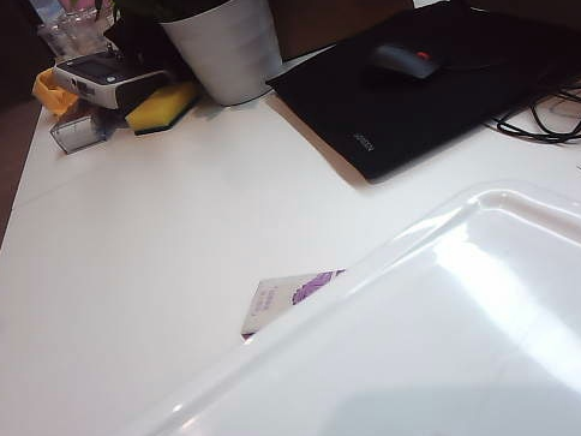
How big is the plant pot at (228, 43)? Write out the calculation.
Actual size ≈ 13.0 cm
Opposite edges: (213, 9), (251, 98)
Size in the image = √((251 − 213)² + (98 − 9)²) = 97 px
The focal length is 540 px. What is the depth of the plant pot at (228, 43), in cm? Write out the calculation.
Depth = focal length × actual size ÷ size in the image = 540 × 13.0 ÷ 97 = 72.4 cm
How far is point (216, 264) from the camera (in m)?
0.503
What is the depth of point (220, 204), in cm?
58.9
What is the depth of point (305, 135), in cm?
65.3
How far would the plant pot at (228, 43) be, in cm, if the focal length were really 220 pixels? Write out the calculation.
Depth = focal length × actual size ÷ size in the image = 220 × 13.0 ÷ 97 = 29.5 cm
